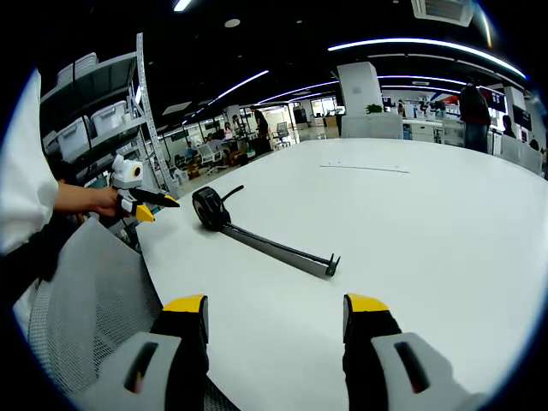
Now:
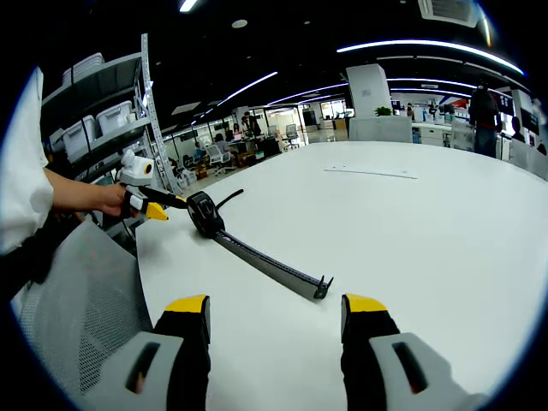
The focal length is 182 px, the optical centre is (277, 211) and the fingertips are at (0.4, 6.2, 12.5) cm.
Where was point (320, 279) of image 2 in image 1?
[329, 259]
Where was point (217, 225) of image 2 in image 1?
[223, 218]
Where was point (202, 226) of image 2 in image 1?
[209, 220]
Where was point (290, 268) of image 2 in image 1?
[300, 252]
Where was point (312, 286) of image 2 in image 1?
[323, 265]
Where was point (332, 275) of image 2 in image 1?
[340, 254]
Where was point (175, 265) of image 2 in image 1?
[183, 259]
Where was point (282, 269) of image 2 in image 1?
[293, 252]
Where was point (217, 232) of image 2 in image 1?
[224, 225]
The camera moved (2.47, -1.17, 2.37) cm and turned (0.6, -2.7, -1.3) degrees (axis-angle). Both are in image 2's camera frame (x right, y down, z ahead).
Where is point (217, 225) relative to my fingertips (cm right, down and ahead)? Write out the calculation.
Same point in image 1: (223, 218)
Lens distortion: too large to triangulate
Depth ≈ 33.6 cm
Right of the camera ≈ -11.6 cm
Down from the camera ≈ 2.6 cm
Offset = (right, down, depth) - fingertips = (-11.6, 2.6, 33.6) - (0.4, 6.2, 12.5) = (-12.0, -3.6, 21.1) cm
Between the fingers? no
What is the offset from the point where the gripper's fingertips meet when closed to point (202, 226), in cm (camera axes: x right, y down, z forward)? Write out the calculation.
Same point in image 1: (209, 220)
Lens distortion: too large to triangulate
Depth ≈ 33.5 cm
Right of the camera ≈ -14.7 cm
Down from the camera ≈ 2.9 cm
Offset = (right, down, depth) - fingertips = (-14.7, 2.9, 33.5) - (0.4, 6.2, 12.5) = (-15.1, -3.3, 21.0) cm
Between the fingers? no
